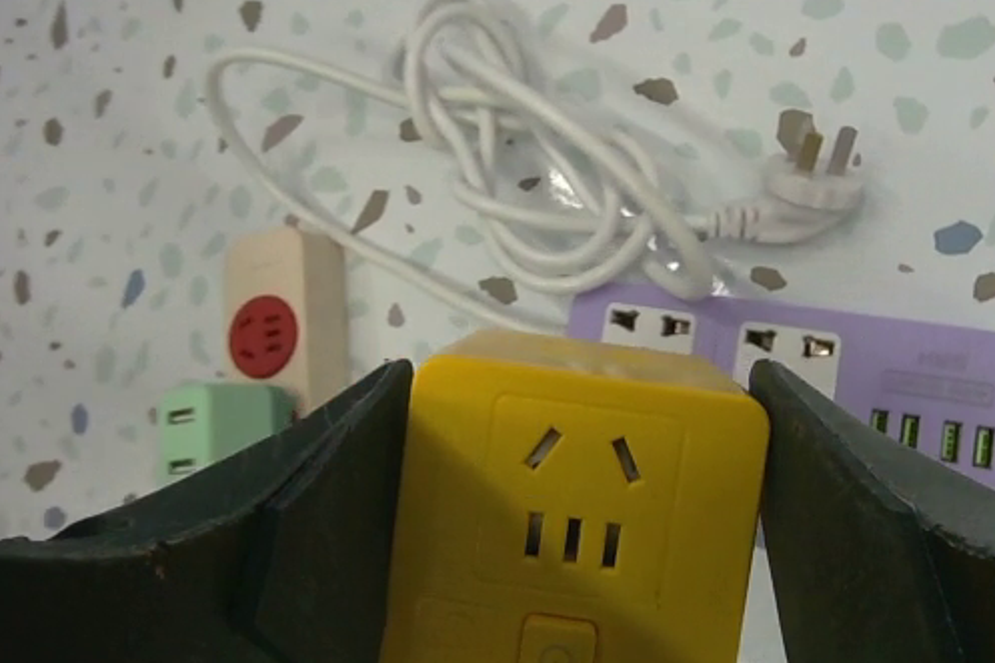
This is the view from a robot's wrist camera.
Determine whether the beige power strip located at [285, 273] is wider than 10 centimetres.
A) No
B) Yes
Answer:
A
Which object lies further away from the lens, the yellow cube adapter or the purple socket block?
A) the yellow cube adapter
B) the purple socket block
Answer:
B
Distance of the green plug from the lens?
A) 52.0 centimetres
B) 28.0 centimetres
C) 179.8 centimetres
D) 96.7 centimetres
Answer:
B
